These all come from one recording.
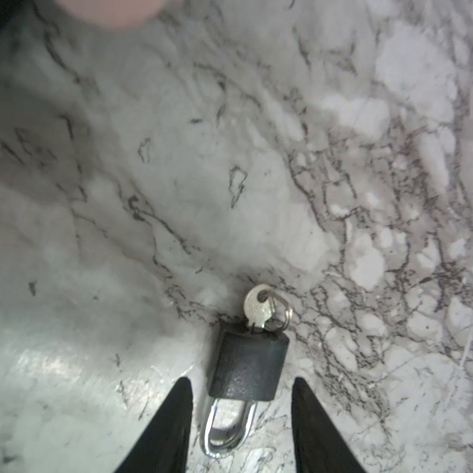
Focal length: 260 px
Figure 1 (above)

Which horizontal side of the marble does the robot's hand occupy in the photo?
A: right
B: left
B: left
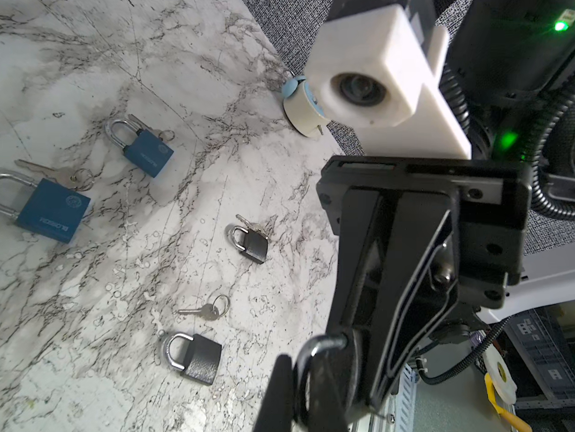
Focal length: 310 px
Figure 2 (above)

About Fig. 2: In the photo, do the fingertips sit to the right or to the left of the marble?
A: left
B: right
B: right
